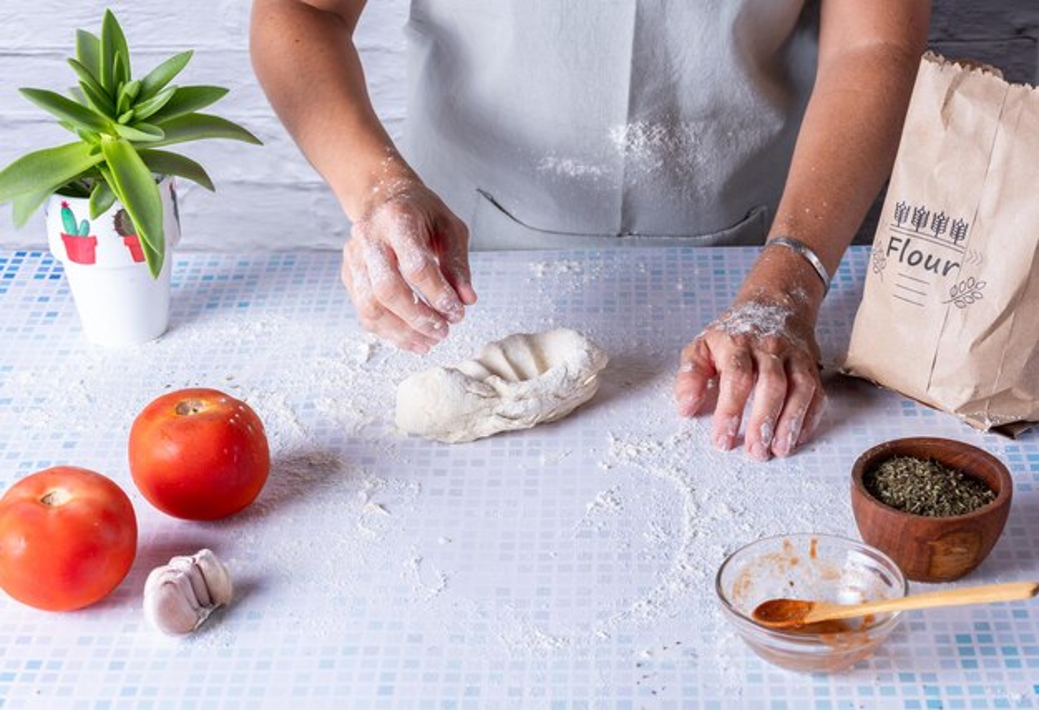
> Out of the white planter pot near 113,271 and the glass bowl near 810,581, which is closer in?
The glass bowl is nearer.
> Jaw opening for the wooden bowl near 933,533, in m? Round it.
That'd be about 0.08 metres.
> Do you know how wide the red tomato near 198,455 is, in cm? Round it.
Maybe 8 centimetres.
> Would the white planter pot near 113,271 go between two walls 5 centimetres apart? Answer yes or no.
no
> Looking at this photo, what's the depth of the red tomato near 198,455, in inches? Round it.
The depth is 49 inches.
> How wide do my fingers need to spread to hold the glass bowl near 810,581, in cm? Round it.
Close to 10 centimetres.
